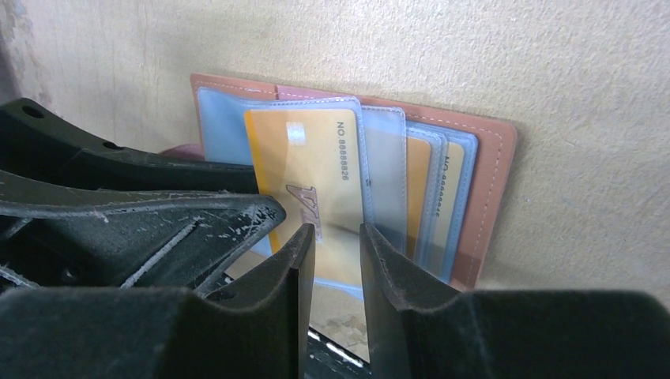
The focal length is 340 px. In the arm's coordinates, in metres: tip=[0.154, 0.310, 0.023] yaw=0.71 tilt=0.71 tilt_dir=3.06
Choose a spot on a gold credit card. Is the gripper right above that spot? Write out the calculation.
Gold credit card: at (303, 140)
Going straight down, the gripper lands at: (345, 223)
Error right in the picture ≈ -0.020 m
Error up in the picture ≈ 0.037 m
Picture right, in the arm's axes = (cos(yaw), sin(yaw)) = (cos(0.71), sin(0.71)) = (0.758, 0.652)
Picture up, in the arm's axes = (-sin(yaw), cos(yaw)) = (-0.652, 0.758)
Move = error right · picture right + error up · picture up = -0.020 · (0.758, 0.652) + 0.037 · (-0.652, 0.758) = (-0.039, 0.015) m
New position = tip + move = (0.154, 0.310) + (-0.039, 0.015) = (0.115, 0.325) m
Distance to move = √((-0.039)² + 0.015²) = 0.042 m
Lined up (within 0.02 m)? 0.042 ≥ 0.02, so no
